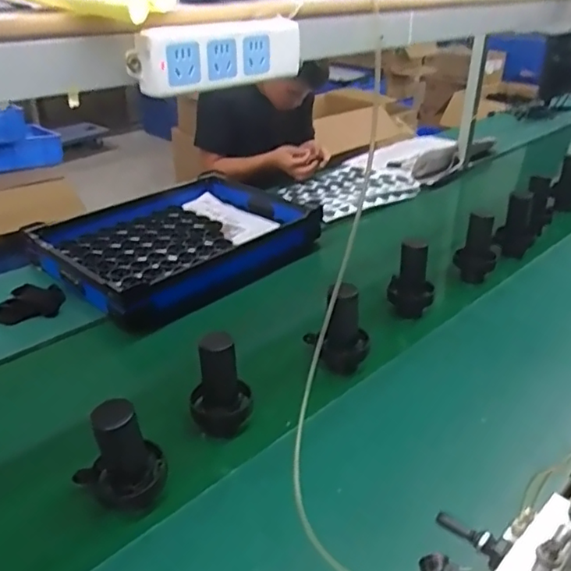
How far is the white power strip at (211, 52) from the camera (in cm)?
51.7
